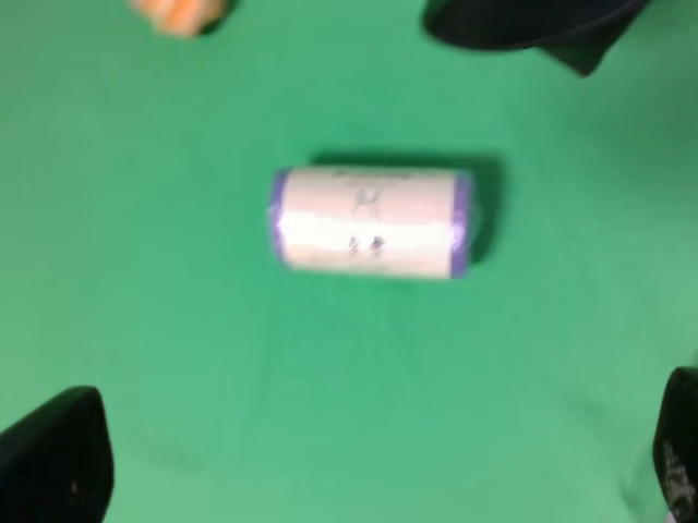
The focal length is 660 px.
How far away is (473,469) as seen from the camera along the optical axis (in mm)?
416

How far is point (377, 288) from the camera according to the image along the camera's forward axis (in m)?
0.427

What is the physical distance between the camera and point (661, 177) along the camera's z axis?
1.301 feet

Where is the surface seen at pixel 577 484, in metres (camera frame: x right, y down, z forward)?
(0.135, 0.133, 0.404)

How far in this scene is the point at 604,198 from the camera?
0.402m

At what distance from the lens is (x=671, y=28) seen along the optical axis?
1.296ft

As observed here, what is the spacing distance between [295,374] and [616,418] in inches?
7.92

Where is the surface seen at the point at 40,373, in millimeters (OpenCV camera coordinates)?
(-222, 76, 471)

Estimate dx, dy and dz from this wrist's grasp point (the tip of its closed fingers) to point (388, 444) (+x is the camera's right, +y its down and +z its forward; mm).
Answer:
(18, 85, 302)

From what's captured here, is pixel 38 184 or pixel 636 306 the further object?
pixel 38 184

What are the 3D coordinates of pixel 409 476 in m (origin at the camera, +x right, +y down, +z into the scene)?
(0.035, 0.135, 0.424)

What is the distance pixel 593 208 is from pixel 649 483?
0.548 ft

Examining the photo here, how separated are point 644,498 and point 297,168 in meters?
0.284

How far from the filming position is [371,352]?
428 mm

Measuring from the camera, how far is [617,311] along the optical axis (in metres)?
0.400

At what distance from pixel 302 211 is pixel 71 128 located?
0.207 m

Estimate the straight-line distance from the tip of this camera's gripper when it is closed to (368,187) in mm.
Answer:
256

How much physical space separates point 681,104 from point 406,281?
19.4 centimetres

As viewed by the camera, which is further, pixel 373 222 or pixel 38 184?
pixel 38 184

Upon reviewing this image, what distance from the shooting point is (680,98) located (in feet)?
1.295

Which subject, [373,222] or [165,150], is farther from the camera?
[165,150]

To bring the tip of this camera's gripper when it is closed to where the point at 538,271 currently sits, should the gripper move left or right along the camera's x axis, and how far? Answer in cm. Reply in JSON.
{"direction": "right", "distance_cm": 10.9}

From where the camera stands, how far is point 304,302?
436 mm

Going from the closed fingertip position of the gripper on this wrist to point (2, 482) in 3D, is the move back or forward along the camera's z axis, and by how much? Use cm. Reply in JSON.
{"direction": "back", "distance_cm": 3.3}

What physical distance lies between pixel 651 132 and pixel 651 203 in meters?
0.042
